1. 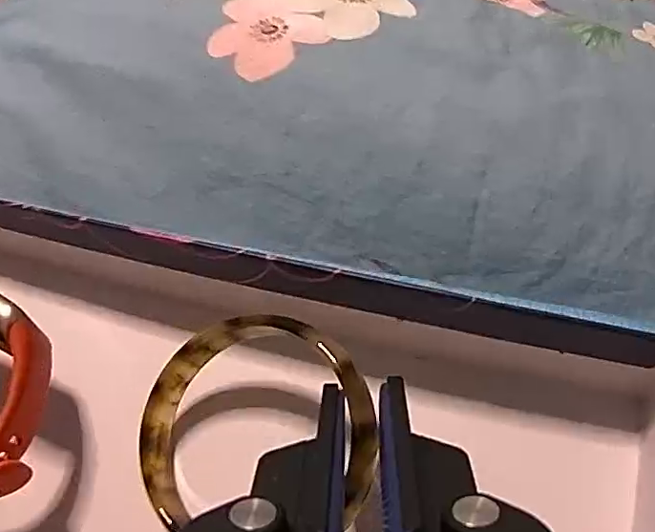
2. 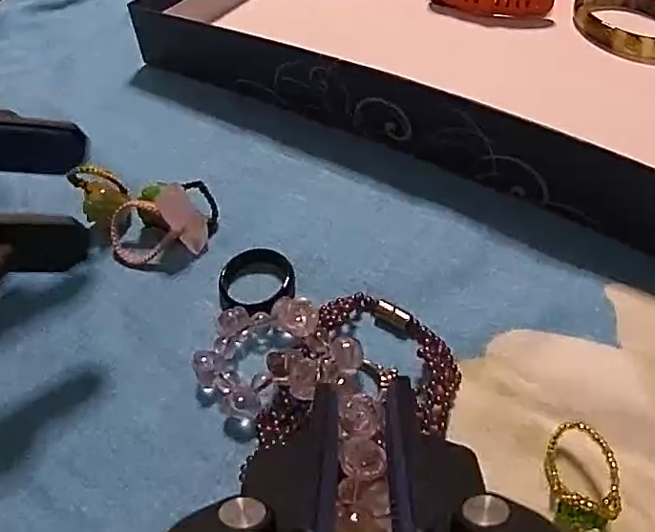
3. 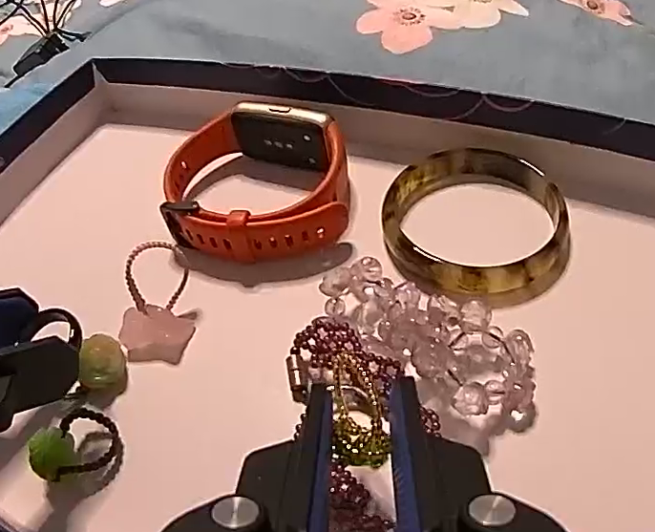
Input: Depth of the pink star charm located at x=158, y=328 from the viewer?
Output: It's about 0.172 m away.
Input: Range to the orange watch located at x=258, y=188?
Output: 0.220 m.
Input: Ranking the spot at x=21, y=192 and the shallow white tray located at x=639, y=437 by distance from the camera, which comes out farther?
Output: The spot at x=21, y=192 lies farther out.
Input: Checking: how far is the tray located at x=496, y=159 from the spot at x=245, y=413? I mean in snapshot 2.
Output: Roughly 0.107 m in a straight line.
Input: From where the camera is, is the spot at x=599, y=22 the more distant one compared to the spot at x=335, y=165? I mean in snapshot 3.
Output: yes
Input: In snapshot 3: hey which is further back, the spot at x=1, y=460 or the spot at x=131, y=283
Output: The spot at x=131, y=283 is the farther one.
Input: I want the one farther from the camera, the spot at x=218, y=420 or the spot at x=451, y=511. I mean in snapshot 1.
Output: The spot at x=218, y=420 is further.
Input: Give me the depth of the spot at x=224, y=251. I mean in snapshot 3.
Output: Close to 0.191 m.
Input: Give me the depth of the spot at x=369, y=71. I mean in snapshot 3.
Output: The camera is 0.392 m from the spot at x=369, y=71.
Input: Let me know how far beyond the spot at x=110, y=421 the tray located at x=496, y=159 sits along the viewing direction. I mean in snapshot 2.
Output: 0.031 m.
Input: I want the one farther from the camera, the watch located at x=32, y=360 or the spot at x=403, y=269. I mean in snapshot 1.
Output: Probably the spot at x=403, y=269.
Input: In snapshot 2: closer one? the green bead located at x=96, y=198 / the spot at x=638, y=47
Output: The green bead located at x=96, y=198 is closer.
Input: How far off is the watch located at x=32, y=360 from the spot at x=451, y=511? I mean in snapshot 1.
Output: They're about 0.108 m apart.
